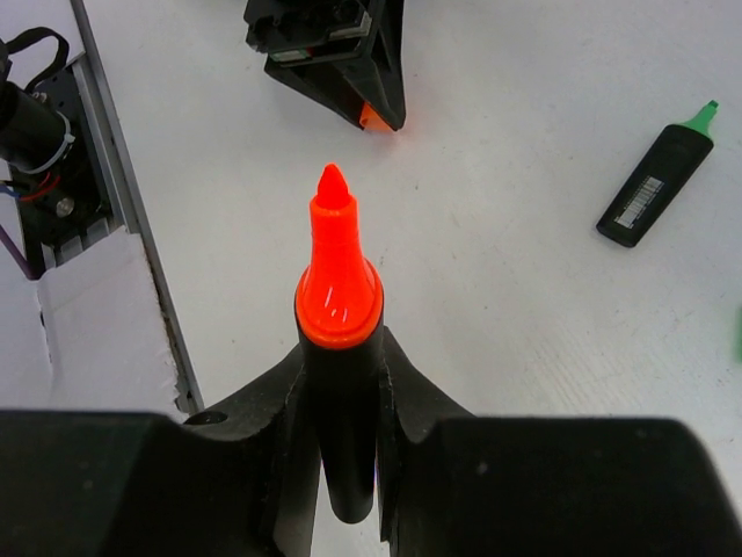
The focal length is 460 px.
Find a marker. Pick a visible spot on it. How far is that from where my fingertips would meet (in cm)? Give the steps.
Where the fingertips would meet: pixel (352, 336), depth ~ 14.9 cm
Marker: pixel (681, 147), depth ~ 25.3 cm
Forward = object depth - fingertip depth = 25.3 - 14.9 = 10.4 cm
Right of the fingertips ~ 18.1 cm
Down from the fingertips ~ -9.4 cm
Distance = sqrt(forward**2 + right**2 + down**2) = sqrt(10.4**2 + 18.1**2 + (-9.4)**2) = 22.9 cm
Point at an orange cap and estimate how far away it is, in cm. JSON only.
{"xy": [339, 290], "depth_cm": 8.1}
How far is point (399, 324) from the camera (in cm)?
28.8
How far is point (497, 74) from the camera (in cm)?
32.0
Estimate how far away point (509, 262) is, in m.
0.28
